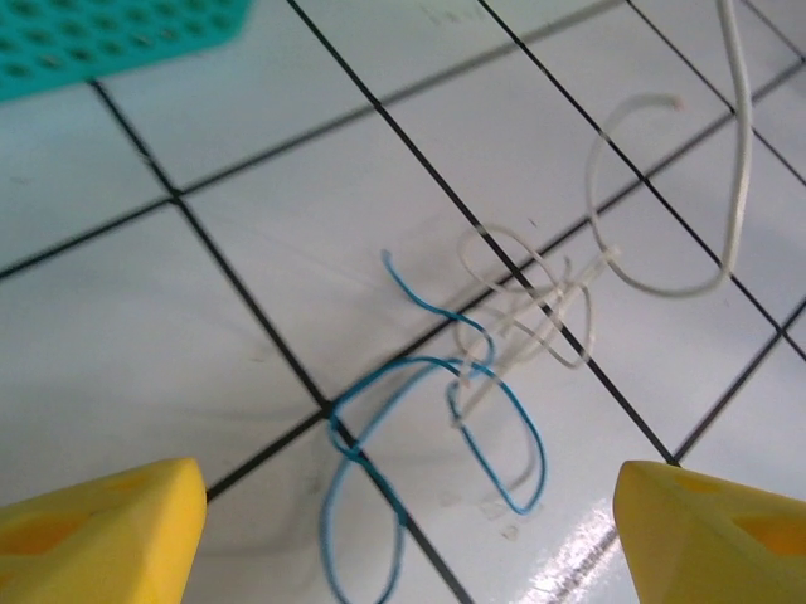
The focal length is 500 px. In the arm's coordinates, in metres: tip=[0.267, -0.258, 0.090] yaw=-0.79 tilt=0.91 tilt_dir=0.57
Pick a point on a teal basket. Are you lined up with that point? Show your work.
Teal basket: pixel (57, 43)
Where the gripper would land if it went straight down: (341, 502)
Error right in the image: about -0.110 m
Error up in the image: about 0.142 m
Image right, in the arm's axes = (cos(yaw), sin(yaw)) = (cos(-0.79), sin(-0.79)) = (0.704, -0.710)
Image up, in the arm's axes = (-sin(yaw), cos(yaw)) = (0.710, 0.704)
Move = error right * image right + error up * image up = -0.110 * (0.704, -0.710) + 0.142 * (0.710, 0.704) = (0.023, 0.178) m
Target = tip + move = (0.267, -0.258) + (0.023, 0.178) = (0.290, -0.080) m
Distance to move = sqrt(0.023^2 + 0.178^2) = 0.179 m
Lined up (within 0.02 m)? 0.179 >= 0.02, so no
